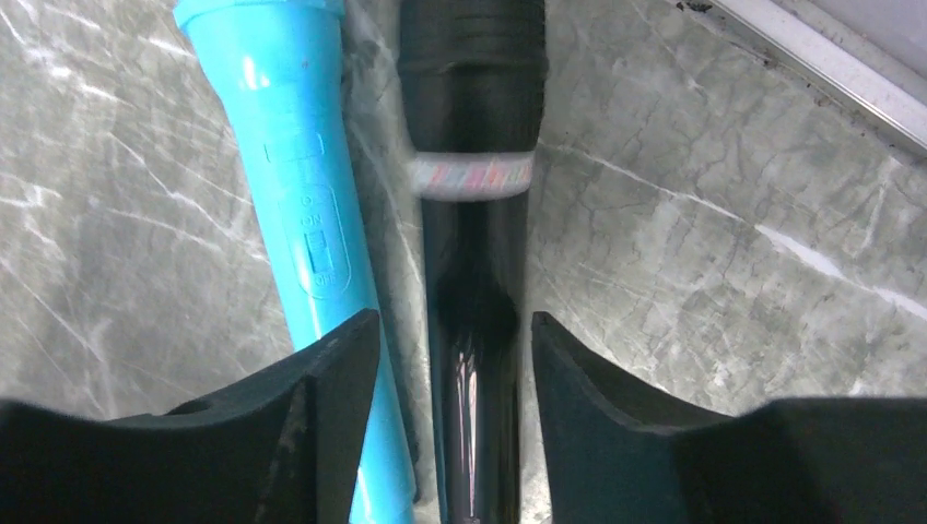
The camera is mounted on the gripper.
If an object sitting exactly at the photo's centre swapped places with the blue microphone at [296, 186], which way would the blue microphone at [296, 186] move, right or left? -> right
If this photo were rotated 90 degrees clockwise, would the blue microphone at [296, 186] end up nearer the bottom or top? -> top
